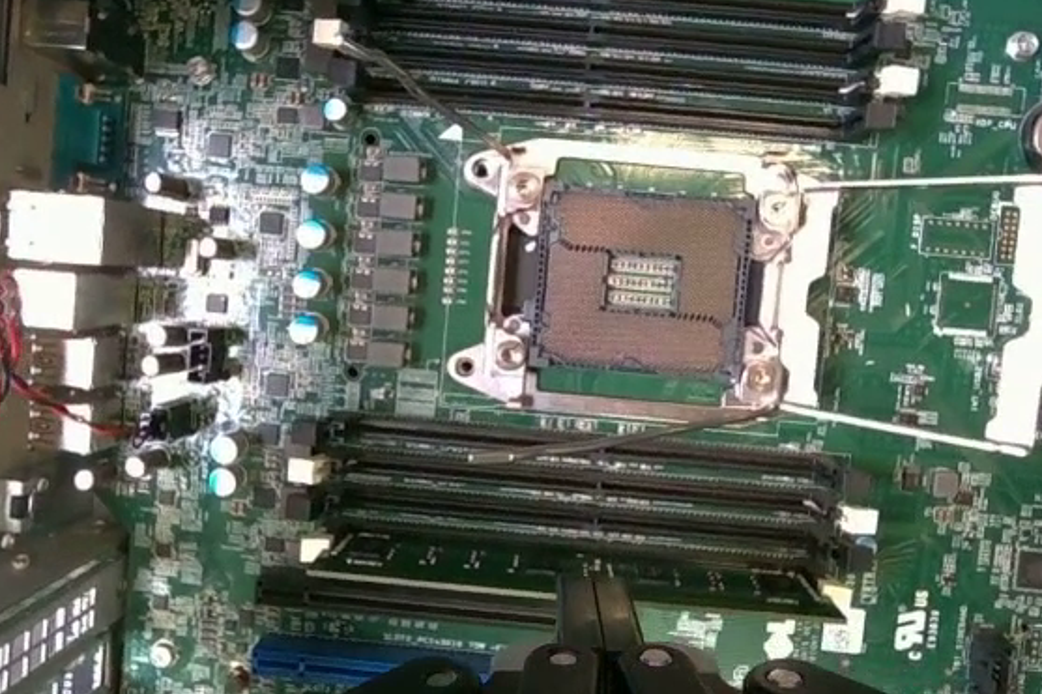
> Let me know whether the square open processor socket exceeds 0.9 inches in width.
Yes
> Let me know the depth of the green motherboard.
8.1 inches
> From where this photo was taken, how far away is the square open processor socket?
8.2 inches
